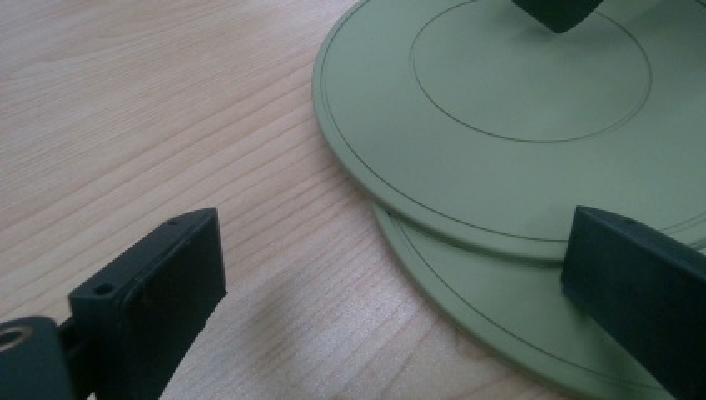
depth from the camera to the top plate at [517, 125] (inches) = 4.6
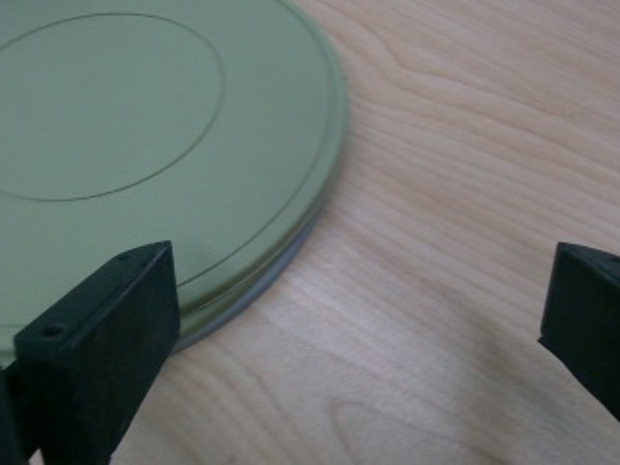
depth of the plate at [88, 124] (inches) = 5.2
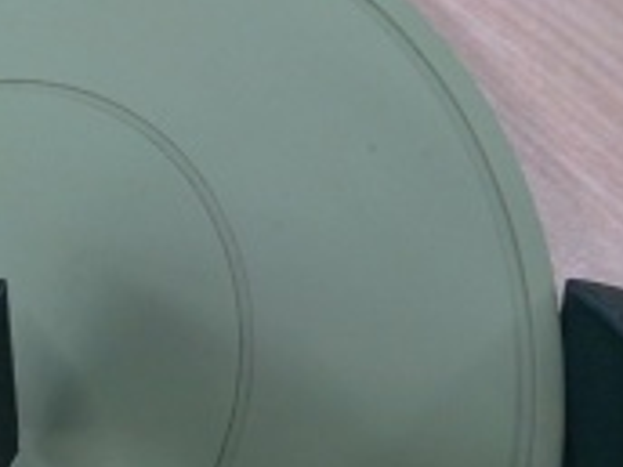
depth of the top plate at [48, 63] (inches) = 4.2
